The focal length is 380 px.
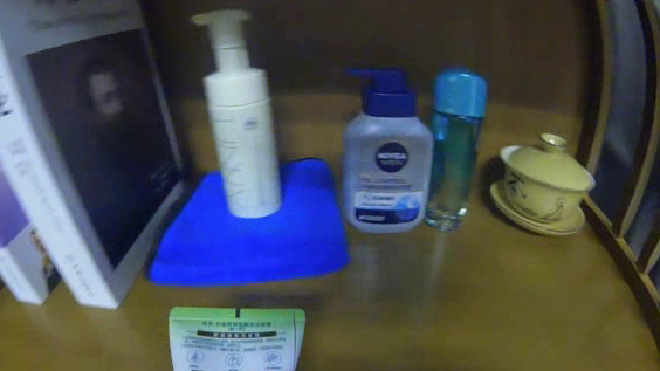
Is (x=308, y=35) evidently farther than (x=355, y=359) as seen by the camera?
Yes

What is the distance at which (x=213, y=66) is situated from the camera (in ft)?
1.04

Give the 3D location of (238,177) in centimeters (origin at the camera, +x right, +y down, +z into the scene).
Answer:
(-6.4, -0.8, 26.7)

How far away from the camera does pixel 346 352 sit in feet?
0.61

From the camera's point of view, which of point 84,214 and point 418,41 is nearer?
point 84,214

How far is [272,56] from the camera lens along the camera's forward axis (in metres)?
0.32

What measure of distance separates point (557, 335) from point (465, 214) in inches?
5.59

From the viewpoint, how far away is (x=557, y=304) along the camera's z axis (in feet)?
0.71

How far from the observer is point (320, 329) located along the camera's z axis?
201 millimetres

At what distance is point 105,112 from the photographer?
216 mm

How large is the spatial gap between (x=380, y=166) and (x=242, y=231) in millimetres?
105

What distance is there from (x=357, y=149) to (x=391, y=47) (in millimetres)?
131

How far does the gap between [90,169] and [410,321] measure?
217 millimetres

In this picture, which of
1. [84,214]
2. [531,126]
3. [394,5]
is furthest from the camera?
[531,126]

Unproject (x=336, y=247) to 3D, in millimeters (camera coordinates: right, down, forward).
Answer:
(5, 45, 246)

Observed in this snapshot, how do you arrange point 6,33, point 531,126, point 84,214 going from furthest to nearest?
point 531,126 > point 84,214 > point 6,33

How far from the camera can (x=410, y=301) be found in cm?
22.1

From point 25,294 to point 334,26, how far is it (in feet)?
1.14

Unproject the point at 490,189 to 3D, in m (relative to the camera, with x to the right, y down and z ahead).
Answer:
(0.144, -0.004, 0.322)

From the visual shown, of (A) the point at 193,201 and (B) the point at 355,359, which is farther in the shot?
(A) the point at 193,201

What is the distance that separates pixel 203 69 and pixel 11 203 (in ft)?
0.68

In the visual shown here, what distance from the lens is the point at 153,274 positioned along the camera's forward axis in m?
0.23

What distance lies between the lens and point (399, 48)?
0.31 metres
